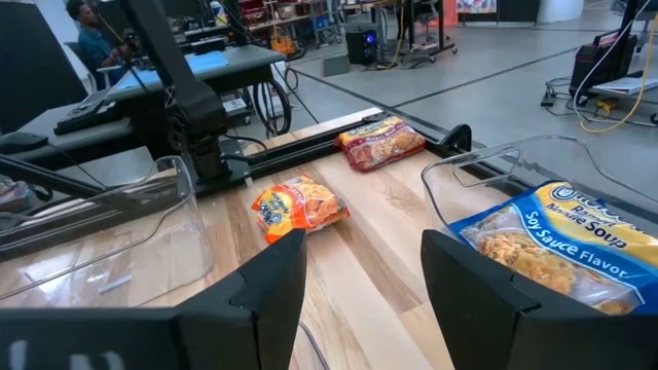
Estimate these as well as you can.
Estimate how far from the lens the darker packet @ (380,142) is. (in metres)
Its depth is about 0.578 metres.
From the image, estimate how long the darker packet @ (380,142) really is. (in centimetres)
I'd say 13.2 centimetres.
